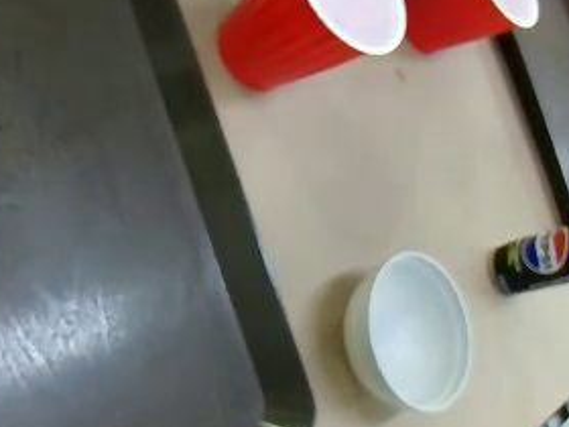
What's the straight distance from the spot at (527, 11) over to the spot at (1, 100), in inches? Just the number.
18.8
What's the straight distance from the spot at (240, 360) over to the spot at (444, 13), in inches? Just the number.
14.6
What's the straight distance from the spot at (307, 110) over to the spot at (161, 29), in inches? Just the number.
5.8
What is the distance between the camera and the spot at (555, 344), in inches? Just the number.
28.4
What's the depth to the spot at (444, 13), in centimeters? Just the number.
64.1
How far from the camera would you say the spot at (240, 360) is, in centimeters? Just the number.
46.2
